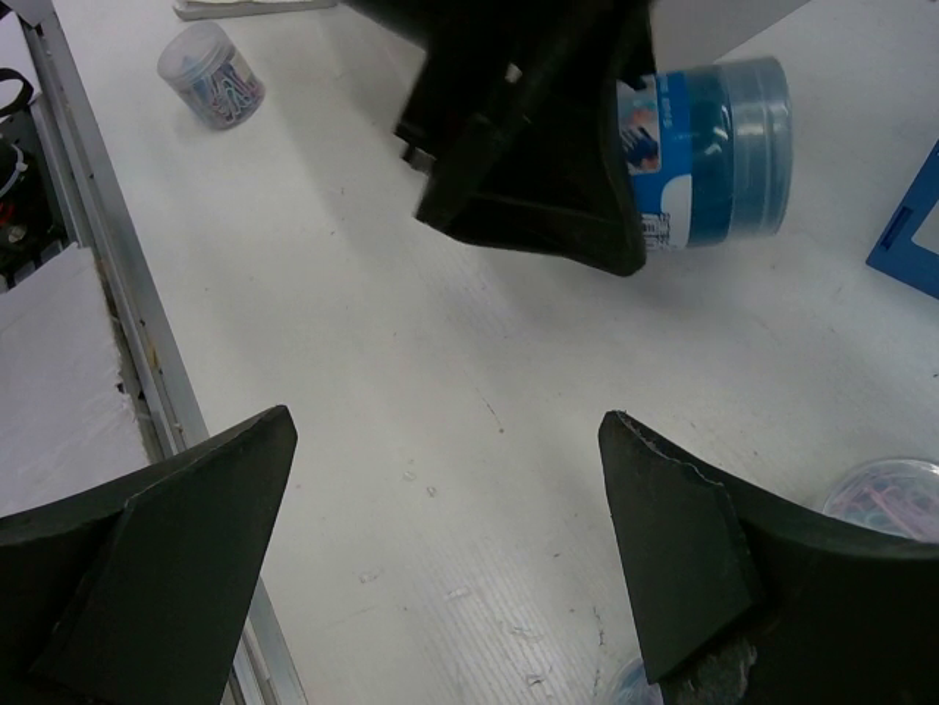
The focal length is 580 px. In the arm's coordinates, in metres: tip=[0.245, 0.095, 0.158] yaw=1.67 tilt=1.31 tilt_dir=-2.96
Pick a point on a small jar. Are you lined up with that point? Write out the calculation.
Small jar: pixel (200, 65)
Spot straight below the gripper: (545, 512)
Offset right in the picture ≈ -0.238 m
Offset up in the picture ≈ 0.327 m
Picture right, in the arm's axes = (cos(yaw), sin(yaw)) = (cos(1.67), sin(1.67)) = (-0.099, 0.995)
Picture up, in the arm's axes = (-sin(yaw), cos(yaw)) = (-0.995, -0.099)
Move = offset right · picture right + offset up · picture up = -0.238 · (-0.099, 0.995) + 0.327 · (-0.995, -0.099) = (-0.302, -0.269) m
Target = tip + move = (0.245, 0.095) + (-0.302, -0.269) = (-0.057, -0.174) m
Distance to move = √((-0.302)² + (-0.269)²) = 0.404 m
Lined up (within 0.02 m)? 0.404 ≥ 0.02, so no
